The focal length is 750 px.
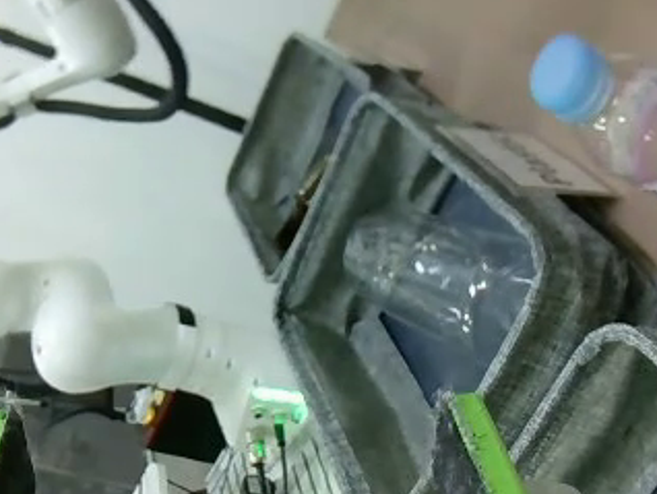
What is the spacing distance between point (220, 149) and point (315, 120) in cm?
66.4

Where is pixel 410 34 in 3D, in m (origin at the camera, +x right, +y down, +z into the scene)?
(0.093, -0.230, 0.798)

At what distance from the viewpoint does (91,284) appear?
95.0cm

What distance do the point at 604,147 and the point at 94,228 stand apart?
1.561 m

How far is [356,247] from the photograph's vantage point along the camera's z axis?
60.0cm

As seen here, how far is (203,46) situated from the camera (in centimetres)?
143.8

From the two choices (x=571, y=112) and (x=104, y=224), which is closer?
(x=571, y=112)

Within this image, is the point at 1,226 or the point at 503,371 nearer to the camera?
the point at 503,371

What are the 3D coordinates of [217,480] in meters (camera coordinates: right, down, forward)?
(-0.186, 0.415, 1.279)

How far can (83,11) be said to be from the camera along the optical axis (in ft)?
2.683

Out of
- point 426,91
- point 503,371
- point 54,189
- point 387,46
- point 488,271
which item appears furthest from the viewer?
point 54,189

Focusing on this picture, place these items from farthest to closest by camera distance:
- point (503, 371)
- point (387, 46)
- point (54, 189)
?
point (54, 189)
point (387, 46)
point (503, 371)

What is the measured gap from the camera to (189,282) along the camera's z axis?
187.0 cm

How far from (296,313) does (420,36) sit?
32.7 centimetres

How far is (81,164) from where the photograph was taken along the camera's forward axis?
5.136ft

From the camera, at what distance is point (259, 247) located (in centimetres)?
81.5

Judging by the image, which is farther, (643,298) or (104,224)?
(104,224)

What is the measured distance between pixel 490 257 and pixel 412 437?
0.155m

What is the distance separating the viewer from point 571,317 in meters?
0.387

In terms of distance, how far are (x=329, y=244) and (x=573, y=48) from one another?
39.2 cm

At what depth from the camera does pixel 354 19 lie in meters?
0.956

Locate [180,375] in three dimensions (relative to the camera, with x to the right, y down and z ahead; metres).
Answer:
(-0.200, 0.178, 1.013)

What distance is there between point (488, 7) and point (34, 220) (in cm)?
135.7
